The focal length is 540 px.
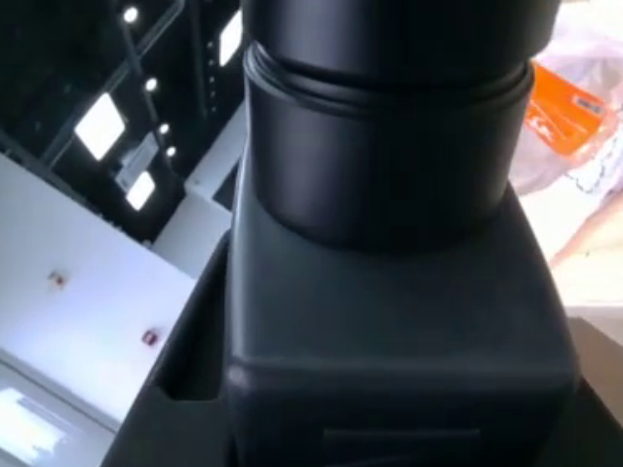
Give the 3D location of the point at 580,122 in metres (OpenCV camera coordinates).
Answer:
(0.287, -0.118, 0.583)

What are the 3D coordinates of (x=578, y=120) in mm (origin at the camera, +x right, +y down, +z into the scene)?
(286, -120, 583)

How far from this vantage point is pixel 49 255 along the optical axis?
350.3 cm

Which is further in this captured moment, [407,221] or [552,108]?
[552,108]

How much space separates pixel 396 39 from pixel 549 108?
0.60m

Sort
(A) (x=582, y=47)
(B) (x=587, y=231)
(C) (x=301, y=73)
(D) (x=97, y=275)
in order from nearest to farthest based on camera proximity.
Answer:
(C) (x=301, y=73) → (B) (x=587, y=231) → (A) (x=582, y=47) → (D) (x=97, y=275)

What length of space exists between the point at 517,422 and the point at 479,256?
0.02 m

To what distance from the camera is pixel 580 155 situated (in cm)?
60.0

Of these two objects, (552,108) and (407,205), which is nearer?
(407,205)

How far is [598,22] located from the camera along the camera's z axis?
589 millimetres

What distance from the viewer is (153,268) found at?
3.60 m

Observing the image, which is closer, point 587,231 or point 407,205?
point 407,205

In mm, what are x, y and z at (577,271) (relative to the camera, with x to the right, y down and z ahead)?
(242, 35, 491)

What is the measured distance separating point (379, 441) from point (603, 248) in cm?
48.2

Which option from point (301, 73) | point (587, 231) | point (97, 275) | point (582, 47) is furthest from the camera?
point (97, 275)

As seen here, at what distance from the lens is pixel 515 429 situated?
60 mm

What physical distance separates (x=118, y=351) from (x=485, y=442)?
3764mm

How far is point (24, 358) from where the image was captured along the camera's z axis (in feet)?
11.17

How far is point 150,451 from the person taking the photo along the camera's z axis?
0.231ft

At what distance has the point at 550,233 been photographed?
53.1cm

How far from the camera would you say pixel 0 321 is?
134.11 inches
